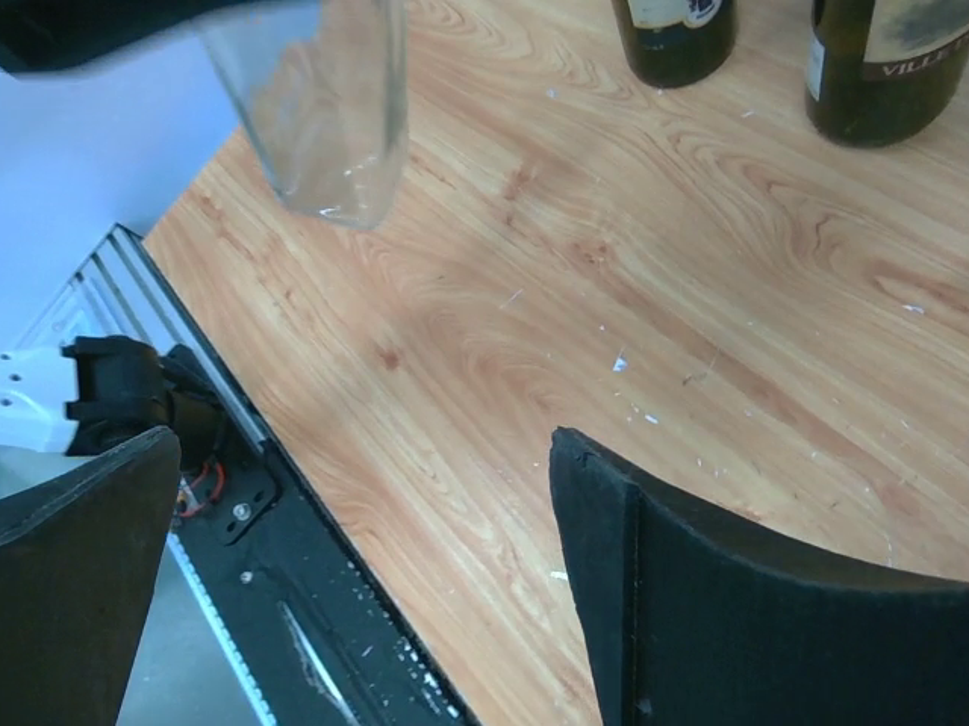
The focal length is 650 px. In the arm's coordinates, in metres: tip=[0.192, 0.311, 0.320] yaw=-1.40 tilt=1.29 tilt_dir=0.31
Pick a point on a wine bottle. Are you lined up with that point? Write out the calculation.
Wine bottle: pixel (892, 46)
Going straight down, the gripper lands at: (605, 559)
Offset right in the picture ≈ 0.185 m
Offset up in the picture ≈ 0.224 m
Picture right, in the arm's axes = (cos(yaw), sin(yaw)) = (cos(-1.40), sin(-1.40)) = (0.170, -0.985)
Picture up, in the arm's axes = (-sin(yaw), cos(yaw)) = (0.985, 0.170)
Move = offset right * picture right + offset up * picture up = 0.185 * (0.170, -0.985) + 0.224 * (0.985, 0.170) = (0.252, -0.144) m
Goal = tip + move = (0.192, 0.311) + (0.252, -0.144) = (0.444, 0.167) m
Length of the move = sqrt(0.252^2 + (-0.144)^2) = 0.290 m
Lined up (within 0.02 m)? 0.290 >= 0.02, so no
